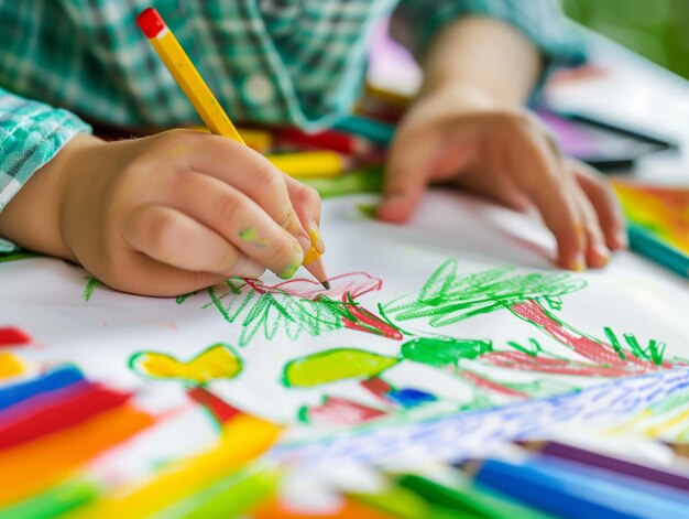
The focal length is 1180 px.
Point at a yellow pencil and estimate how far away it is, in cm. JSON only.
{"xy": [205, 103], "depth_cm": 42.9}
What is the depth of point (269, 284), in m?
0.454
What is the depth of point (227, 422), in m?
0.367
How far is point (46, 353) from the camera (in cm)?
39.4
